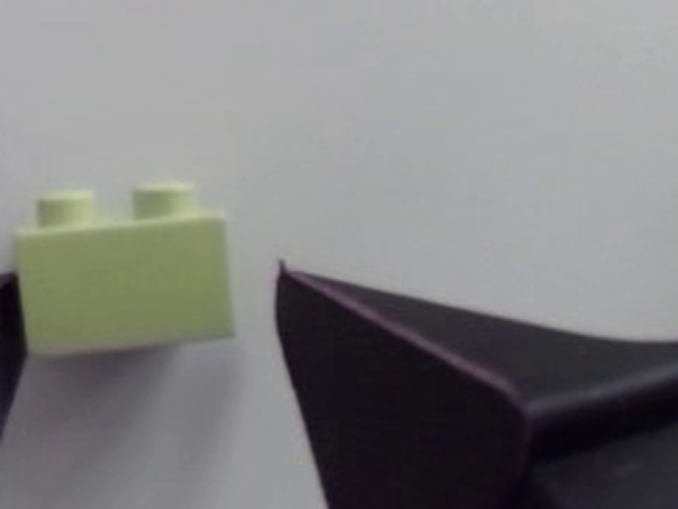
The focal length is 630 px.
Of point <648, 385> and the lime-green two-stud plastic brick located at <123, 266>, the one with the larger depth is the lime-green two-stud plastic brick located at <123, 266>.
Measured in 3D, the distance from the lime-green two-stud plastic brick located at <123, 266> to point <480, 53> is 10 cm.
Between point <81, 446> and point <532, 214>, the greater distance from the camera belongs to point <532, 214>.
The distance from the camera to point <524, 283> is 15 cm.
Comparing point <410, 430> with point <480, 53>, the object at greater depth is point <480, 53>.
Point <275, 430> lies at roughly 13 cm from the camera.
